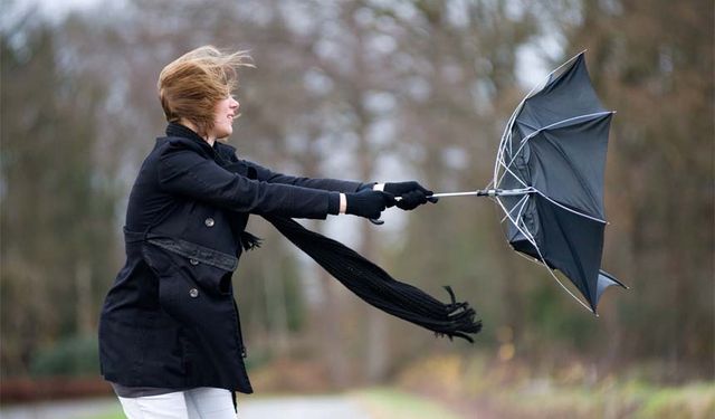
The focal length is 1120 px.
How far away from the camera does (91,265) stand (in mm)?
36188

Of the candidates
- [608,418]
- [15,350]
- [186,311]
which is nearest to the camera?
[186,311]

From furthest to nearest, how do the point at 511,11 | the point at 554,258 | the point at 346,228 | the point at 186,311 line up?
1. the point at 346,228
2. the point at 511,11
3. the point at 554,258
4. the point at 186,311

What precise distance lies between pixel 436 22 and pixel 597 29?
35.4 ft

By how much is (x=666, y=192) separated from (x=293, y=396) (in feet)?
58.1

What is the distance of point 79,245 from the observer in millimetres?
34531

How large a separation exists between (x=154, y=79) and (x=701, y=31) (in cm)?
1625

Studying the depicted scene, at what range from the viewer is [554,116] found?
5.21 m

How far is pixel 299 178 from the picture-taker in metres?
4.88

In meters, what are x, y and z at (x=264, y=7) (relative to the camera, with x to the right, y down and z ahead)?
(-2.60, -5.63, 31.30)

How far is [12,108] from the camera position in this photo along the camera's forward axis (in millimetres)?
25938

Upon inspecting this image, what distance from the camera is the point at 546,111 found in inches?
206

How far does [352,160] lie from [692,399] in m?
24.7

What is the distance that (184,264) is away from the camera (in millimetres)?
4109

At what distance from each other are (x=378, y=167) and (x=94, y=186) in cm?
927

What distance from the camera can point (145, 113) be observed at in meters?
30.2

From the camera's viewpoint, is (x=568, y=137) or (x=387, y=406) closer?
(x=568, y=137)

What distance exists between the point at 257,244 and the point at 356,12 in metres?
26.6

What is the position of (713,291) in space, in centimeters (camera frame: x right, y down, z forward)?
(602, 138, 1900)

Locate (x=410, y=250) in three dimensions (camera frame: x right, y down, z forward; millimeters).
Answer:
(1730, 1348, 36625)

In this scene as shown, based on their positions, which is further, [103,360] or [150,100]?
[150,100]

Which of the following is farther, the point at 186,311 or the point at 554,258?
the point at 554,258

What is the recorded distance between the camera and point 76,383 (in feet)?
98.1
